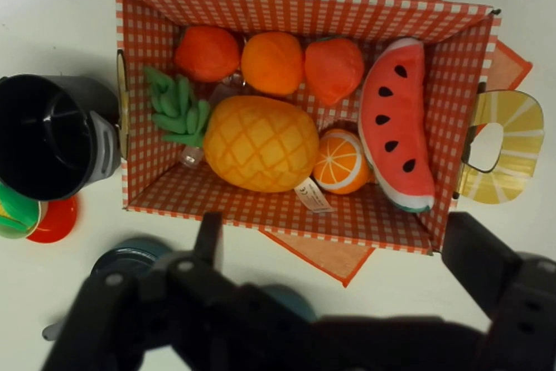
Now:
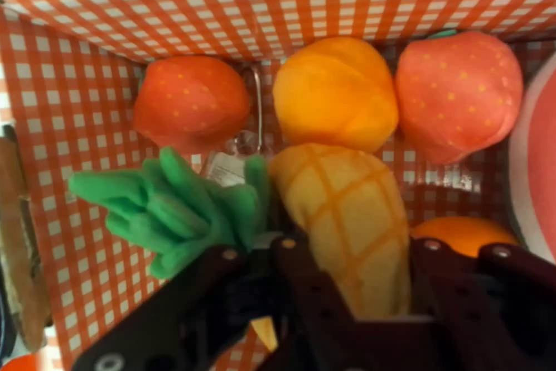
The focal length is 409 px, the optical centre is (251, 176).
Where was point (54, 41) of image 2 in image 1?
[143, 8]
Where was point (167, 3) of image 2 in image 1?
[208, 2]
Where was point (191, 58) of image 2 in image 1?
[210, 28]
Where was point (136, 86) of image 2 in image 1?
[178, 38]
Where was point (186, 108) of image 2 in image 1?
[206, 55]
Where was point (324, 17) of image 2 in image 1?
[283, 19]
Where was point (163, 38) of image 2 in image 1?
[199, 16]
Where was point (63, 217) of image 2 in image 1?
[137, 102]
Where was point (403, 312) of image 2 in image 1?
on the gripper
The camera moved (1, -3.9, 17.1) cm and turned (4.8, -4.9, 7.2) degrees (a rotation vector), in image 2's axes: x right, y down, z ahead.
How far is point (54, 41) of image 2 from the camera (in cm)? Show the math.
In image 1: (143, 8)
Lens distortion: small
Corrected for the turn = (143, 8) rotated by (-4.8, 4.9, -7.2) degrees = (165, 61)
Shift in x = 165 - 54 = 111 px
Pixels from centre = 165 - 251 = -86 px
Depth = (focal length * move right - pixels from centre * move ahead) / shift = (409 * 1 - (-86) * 17.1) / 111 = (409 - (-1470.6)) / 111 = 1879.6 / 111 = 16.9 cm
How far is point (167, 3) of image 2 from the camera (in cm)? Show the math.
In image 1: (208, 2)
Lens distortion: small
Corrected for the turn = (208, 2) rotated by (-4.8, 4.9, -7.2) degrees = (225, 46)
Shift in x = 225 - 167 = 58 px
Pixels from centre = 225 - 251 = -26 px
Depth = (focal length * move right - pixels from centre * move ahead) / shift = (409 * 1 - (-26) * 17.1) / 58 = (409 - (-444.6)) / 58 = 853.6 / 58 = 14.7 cm
